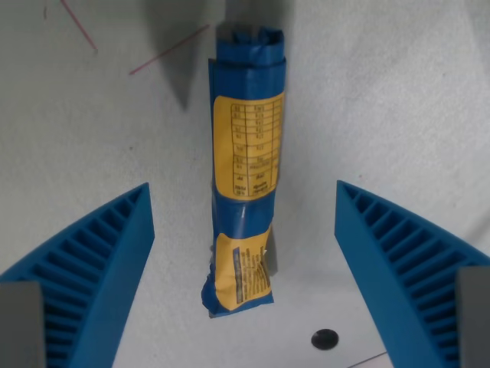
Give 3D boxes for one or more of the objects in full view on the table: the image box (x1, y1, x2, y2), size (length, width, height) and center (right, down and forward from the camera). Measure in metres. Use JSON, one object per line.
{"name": "blue rolled plastic packet", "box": [201, 28, 286, 317], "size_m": [0.149, 0.036, 0.035], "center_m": [-0.001, 0.000, 0.236]}

